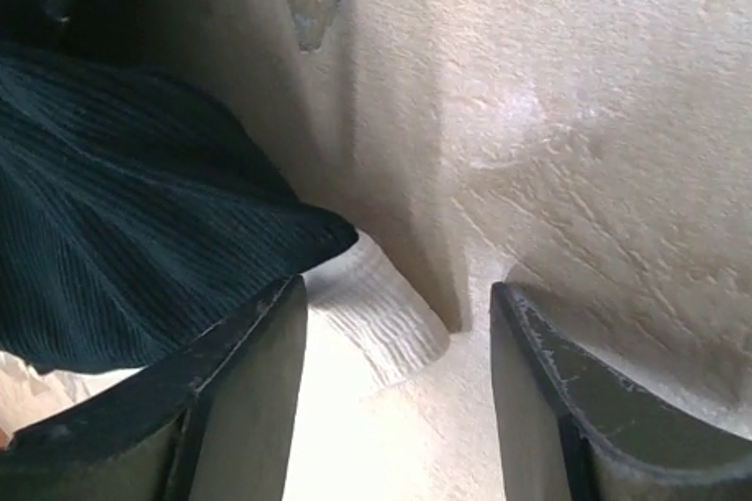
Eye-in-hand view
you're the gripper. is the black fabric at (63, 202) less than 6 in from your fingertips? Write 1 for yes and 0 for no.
1
